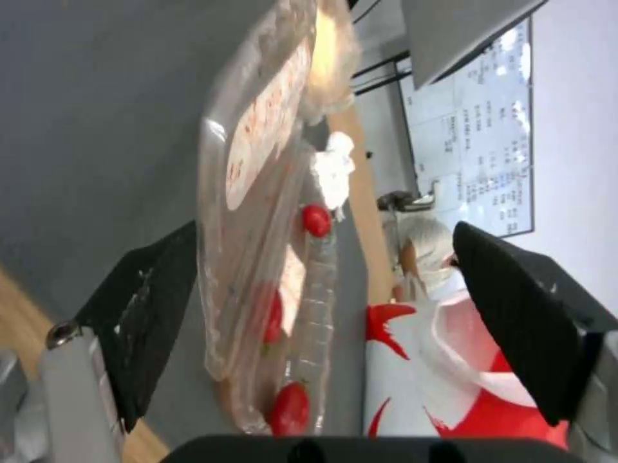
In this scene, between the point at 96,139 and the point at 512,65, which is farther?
the point at 512,65

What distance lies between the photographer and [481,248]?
105 mm

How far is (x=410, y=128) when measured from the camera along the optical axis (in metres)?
3.04

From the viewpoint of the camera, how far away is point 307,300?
281 mm

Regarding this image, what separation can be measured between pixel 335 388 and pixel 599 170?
3387mm

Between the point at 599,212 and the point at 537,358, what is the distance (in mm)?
3729

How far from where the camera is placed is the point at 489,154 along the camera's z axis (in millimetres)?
2836

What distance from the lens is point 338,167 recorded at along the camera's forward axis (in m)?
0.38

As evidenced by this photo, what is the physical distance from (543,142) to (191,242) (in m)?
3.31

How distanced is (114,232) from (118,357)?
0.08 m

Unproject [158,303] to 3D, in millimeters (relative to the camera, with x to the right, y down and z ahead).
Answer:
(-43, 15, 89)

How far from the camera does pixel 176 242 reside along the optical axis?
101 millimetres

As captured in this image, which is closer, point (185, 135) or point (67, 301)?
point (67, 301)

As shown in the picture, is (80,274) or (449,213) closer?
(80,274)

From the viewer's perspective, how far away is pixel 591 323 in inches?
2.84

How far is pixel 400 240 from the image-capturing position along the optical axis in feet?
7.80

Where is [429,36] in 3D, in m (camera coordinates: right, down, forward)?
(0.650, -0.795, 1.677)

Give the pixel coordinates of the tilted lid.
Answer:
[257,193]
